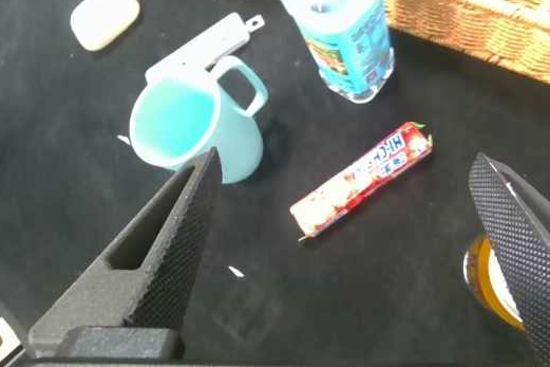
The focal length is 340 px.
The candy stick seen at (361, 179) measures 3.0cm across.
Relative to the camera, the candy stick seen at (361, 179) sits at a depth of 28.4cm.
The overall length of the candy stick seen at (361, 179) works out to 12.8cm.
